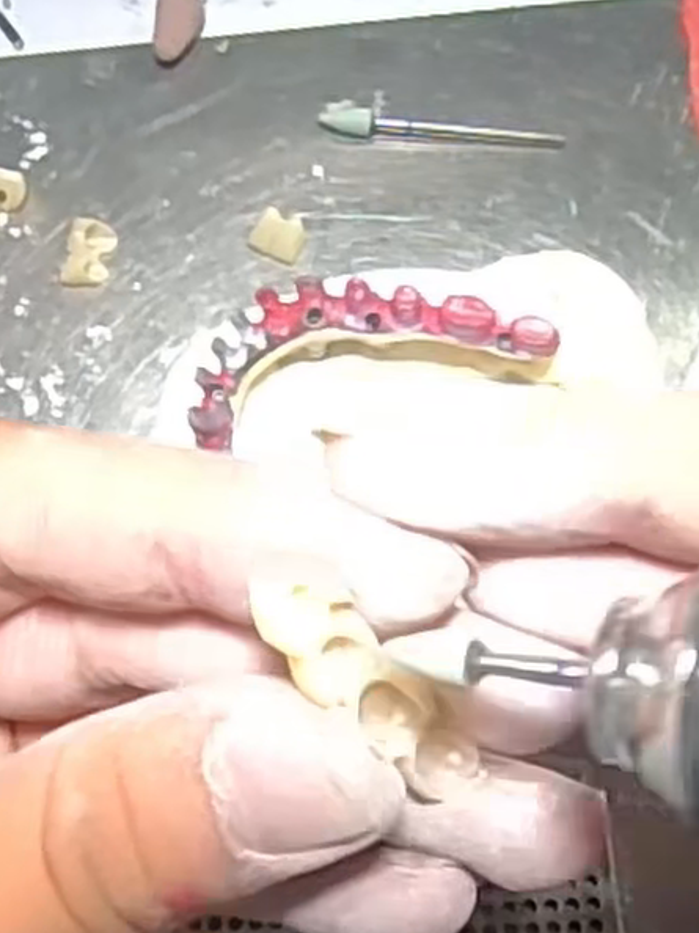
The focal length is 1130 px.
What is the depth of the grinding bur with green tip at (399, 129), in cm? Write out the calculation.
Endpoints: (319, 112), (557, 149)
True size: about 4.7 cm
Size in pixels = sqrt((557 - 319)^2 + (149 - 112)^2) = 241 px
Depth = focal length * true size / size in pixels = 1130 * 4.7 / 241 = 22.0 cm
